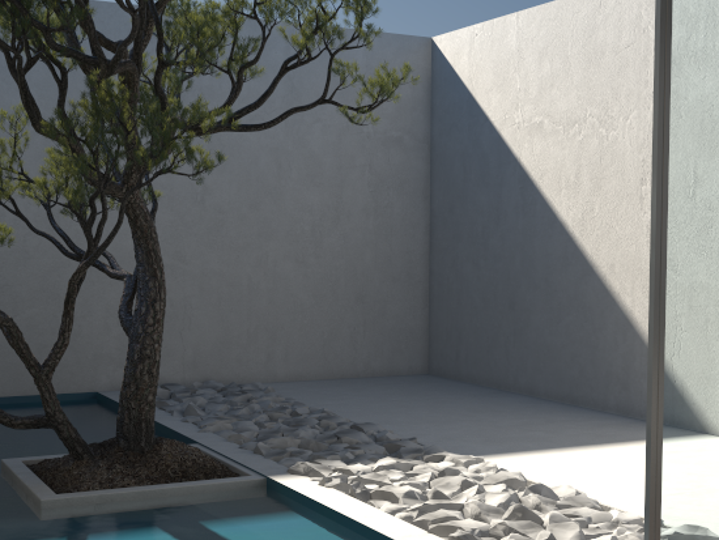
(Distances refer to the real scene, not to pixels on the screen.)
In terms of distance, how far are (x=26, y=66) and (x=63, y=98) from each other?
0.46 m

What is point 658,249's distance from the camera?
3108 millimetres

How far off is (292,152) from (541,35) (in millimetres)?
2131

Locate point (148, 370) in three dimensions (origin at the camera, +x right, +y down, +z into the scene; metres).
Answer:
(-0.97, 0.47, 5.41)

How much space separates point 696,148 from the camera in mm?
3172

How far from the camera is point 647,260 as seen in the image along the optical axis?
7.03 meters

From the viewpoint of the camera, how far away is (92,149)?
4.85 metres

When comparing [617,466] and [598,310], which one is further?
[598,310]

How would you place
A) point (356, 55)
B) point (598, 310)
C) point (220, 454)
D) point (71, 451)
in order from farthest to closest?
point (356, 55)
point (598, 310)
point (220, 454)
point (71, 451)

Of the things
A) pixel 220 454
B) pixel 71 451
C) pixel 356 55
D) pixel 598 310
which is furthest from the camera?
pixel 356 55

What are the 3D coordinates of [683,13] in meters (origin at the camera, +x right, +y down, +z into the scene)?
(0.89, -0.70, 3.14)

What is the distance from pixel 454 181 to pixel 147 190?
3.89 m

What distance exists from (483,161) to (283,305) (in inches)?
74.4

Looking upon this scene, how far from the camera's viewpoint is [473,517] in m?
4.51

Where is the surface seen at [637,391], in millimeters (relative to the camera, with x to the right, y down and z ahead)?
(1738, 760, 7119)

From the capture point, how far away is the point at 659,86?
3094 millimetres

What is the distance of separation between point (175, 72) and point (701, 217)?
326 centimetres

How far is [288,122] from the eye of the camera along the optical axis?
29.3 ft

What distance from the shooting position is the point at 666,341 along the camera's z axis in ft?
10.3

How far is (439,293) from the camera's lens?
9358 millimetres

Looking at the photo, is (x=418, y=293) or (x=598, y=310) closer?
(x=598, y=310)

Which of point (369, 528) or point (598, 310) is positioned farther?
point (598, 310)

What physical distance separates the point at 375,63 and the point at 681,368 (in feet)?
21.1
